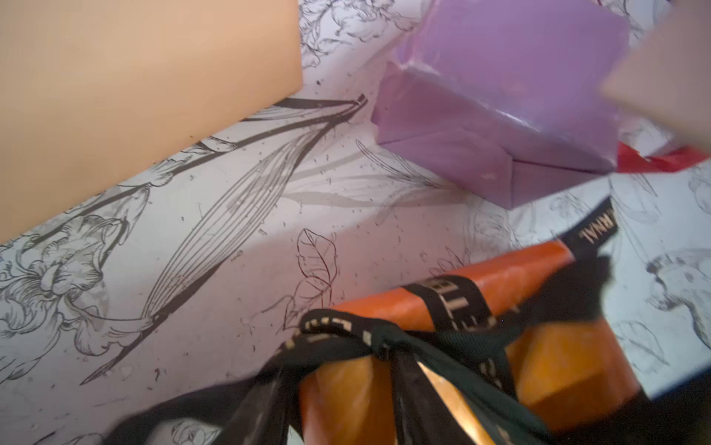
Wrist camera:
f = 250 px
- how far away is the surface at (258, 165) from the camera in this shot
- 19.9 cm.
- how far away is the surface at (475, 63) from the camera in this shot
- 14.8 cm.
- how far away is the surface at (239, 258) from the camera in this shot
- 17.7 cm.
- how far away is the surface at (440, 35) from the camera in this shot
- 15.2 cm.
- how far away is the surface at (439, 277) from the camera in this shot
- 11.4 cm.
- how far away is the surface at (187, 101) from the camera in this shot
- 16.0 cm.
